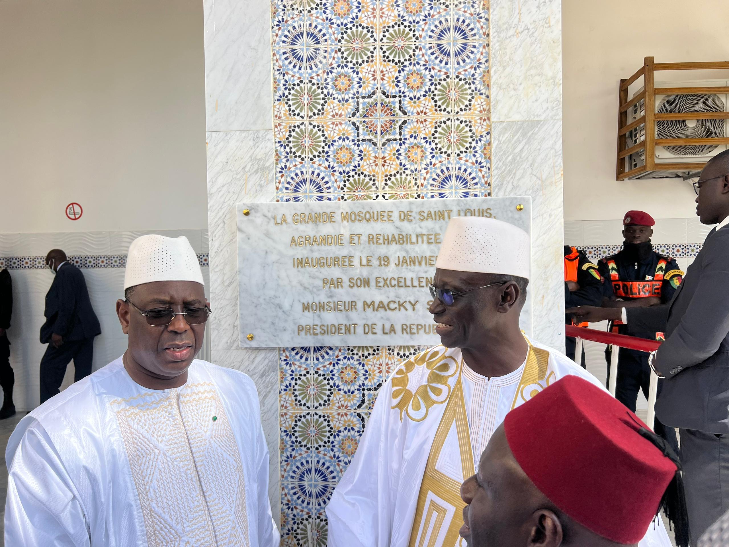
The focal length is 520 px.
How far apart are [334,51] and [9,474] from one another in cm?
223

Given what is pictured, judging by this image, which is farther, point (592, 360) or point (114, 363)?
point (592, 360)

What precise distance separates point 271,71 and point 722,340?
251cm

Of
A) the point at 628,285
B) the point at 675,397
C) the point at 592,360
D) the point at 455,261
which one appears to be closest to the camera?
the point at 455,261

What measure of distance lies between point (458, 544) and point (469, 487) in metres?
0.87

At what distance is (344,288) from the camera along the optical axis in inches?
105

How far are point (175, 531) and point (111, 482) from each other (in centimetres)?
25

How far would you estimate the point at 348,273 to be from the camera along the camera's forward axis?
8.75ft

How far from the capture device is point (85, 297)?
627cm

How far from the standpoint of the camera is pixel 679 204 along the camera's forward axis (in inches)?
241

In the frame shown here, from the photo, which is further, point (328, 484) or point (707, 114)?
point (707, 114)

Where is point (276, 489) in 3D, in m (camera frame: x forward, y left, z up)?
(2.70, 0.46, -1.12)

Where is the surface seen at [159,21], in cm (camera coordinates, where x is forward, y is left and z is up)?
(637, 252, 308)

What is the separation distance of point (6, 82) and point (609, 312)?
24.4 feet

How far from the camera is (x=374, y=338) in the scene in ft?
8.75

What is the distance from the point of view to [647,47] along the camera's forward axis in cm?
604

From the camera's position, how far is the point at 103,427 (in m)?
1.59

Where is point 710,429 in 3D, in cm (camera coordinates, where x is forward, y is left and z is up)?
(236, -157, -71)

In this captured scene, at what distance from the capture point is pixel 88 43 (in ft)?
21.2

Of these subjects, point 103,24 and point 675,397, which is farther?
point 103,24

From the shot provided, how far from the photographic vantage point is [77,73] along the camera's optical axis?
21.3 feet

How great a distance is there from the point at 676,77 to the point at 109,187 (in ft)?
22.6

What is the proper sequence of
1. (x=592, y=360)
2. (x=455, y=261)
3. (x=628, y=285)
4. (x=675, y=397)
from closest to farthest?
(x=455, y=261) → (x=675, y=397) → (x=628, y=285) → (x=592, y=360)
